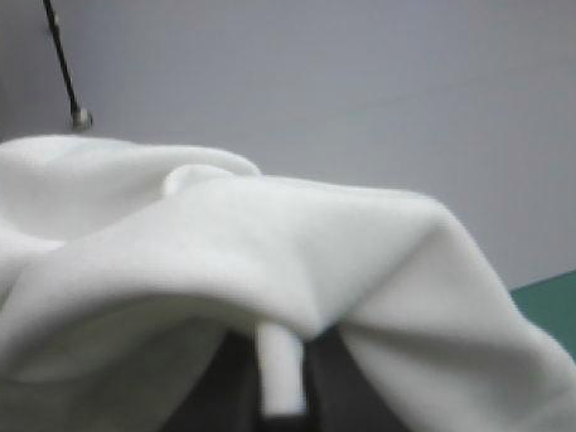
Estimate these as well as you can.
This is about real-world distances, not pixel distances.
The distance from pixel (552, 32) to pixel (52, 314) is 2.80 m.
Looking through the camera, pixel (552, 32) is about 2.56 m away.
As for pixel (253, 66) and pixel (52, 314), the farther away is pixel (253, 66).
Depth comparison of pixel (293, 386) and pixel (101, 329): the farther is pixel (101, 329).
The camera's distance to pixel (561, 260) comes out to 1.65 m.
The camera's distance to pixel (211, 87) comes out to 2.36 m.
